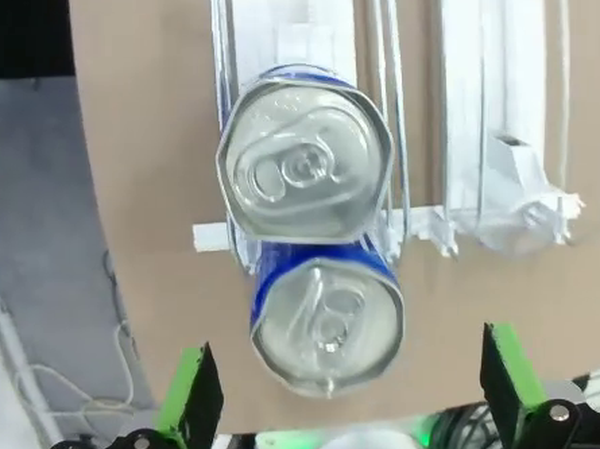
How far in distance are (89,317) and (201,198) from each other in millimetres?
1215

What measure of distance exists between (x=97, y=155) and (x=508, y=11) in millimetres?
259

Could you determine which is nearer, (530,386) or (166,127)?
(530,386)

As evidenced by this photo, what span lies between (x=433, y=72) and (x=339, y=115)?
0.502 ft

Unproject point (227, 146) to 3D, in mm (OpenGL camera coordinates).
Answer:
(-21, 22, -136)

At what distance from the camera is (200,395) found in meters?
0.122

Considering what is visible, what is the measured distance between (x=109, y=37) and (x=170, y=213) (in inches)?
4.38

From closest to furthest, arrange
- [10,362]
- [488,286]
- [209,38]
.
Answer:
[209,38] → [488,286] → [10,362]

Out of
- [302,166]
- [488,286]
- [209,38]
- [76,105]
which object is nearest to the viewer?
[302,166]

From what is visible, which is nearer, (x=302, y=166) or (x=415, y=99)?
(x=302, y=166)

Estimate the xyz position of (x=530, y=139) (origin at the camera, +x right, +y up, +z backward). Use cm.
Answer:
(14.0, 5.1, -27.2)

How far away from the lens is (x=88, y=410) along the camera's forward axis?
4.718 feet

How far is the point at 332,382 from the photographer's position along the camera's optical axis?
0.163 m

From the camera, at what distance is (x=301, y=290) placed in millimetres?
152

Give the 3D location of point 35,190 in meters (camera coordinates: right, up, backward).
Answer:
(-0.722, 0.082, -1.203)

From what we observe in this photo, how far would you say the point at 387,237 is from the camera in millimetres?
293

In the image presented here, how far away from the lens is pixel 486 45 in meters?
0.254

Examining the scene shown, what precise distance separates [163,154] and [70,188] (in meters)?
1.064

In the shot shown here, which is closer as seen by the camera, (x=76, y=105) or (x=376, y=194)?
(x=376, y=194)

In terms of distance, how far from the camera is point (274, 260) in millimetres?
166

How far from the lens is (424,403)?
346 mm

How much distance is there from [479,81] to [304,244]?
0.558 ft

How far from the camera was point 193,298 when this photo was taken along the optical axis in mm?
309
